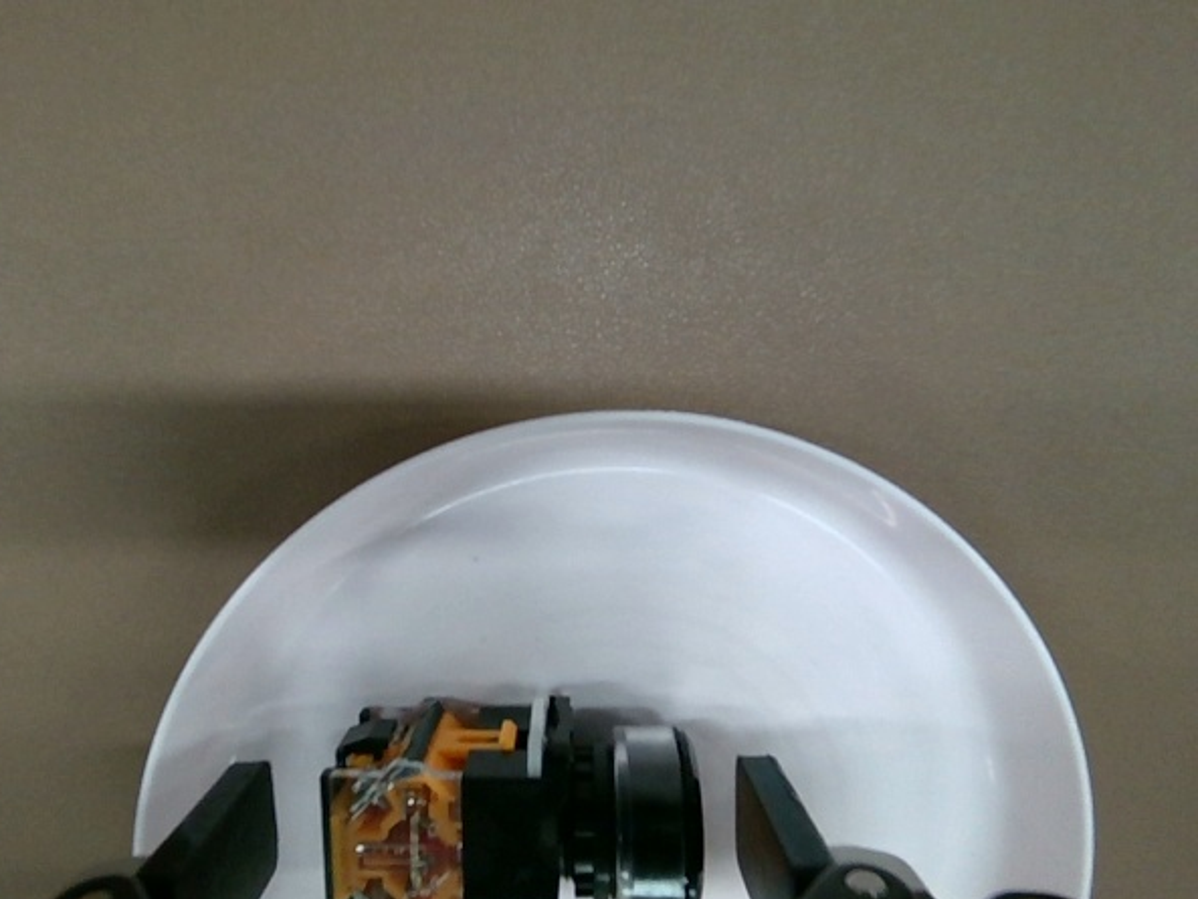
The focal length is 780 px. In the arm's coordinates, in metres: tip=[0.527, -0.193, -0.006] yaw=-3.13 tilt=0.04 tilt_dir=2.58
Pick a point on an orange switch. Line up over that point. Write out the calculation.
Orange switch: pixel (514, 829)
Going straight down, the gripper lands at: (504, 772)
Error right in the picture ≈ 0.003 m
Error up in the picture ≈ 0.004 m
Picture right, in the arm's axes = (cos(yaw), sin(yaw)) = (cos(-3.13), sin(-3.13)) = (-1.000, -0.012)
Picture up, in the arm's axes = (-sin(yaw), cos(yaw)) = (0.012, -1.000)
Move = error right × picture right + error up × picture up = 0.003 × (-1.000, -0.012) + 0.004 × (0.012, -1.000) = (-0.003, -0.004) m
Target = tip + move = (0.527, -0.193) + (-0.003, -0.004) = (0.524, -0.197) m
Length of the move = √((-0.003)² + (-0.004)²) = 0.005 m
Lined up before the move (within 0.02 m)? 0.005 < 0.02, so yes
